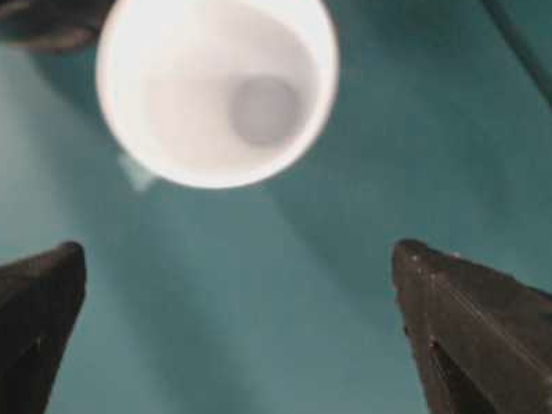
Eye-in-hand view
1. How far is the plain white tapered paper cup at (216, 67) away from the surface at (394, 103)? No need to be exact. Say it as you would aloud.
seventy millimetres
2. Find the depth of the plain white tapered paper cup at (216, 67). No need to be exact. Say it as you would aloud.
three hundred thirty-eight millimetres
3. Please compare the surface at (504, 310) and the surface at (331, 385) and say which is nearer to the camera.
the surface at (504, 310)
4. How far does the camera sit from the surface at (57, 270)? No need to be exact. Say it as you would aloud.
one hundred eleven millimetres
